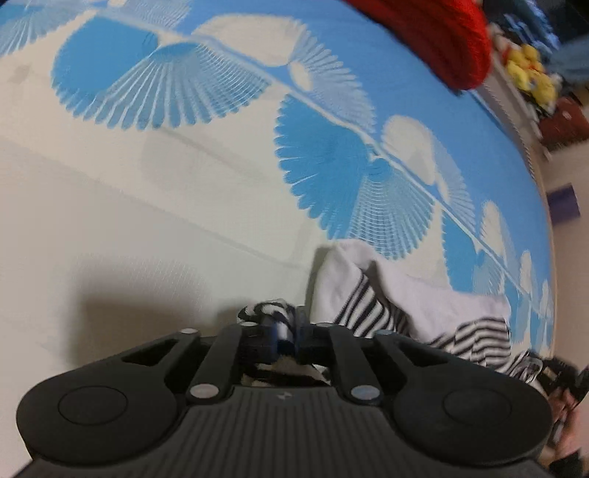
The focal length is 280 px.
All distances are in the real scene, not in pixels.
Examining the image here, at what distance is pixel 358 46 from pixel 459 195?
32.1 cm

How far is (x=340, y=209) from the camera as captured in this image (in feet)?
0.884

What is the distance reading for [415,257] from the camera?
0.313 meters

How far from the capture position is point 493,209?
0.502 metres

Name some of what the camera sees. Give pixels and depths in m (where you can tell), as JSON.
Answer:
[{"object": "striped garment", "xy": [372, 305]}, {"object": "blue-and-cream sheet", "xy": [147, 191], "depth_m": 0.187}]

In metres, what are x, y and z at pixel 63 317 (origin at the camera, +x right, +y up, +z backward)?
(-0.157, -0.051, -0.141)

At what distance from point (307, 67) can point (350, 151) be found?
128 millimetres

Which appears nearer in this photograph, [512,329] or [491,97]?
[512,329]

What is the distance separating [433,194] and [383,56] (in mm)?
288

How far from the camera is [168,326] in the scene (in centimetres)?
17.6

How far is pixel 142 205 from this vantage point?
0.184 metres

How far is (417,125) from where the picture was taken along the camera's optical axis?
0.393 m

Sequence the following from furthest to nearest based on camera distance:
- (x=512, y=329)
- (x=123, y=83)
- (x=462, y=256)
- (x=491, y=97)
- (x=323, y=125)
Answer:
(x=491, y=97), (x=512, y=329), (x=462, y=256), (x=323, y=125), (x=123, y=83)

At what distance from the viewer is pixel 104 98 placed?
0.178 m

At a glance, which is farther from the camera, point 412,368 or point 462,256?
point 462,256

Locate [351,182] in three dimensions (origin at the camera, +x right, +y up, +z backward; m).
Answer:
(0.071, 0.068, -0.286)

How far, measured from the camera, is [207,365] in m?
0.071

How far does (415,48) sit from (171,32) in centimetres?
54.8
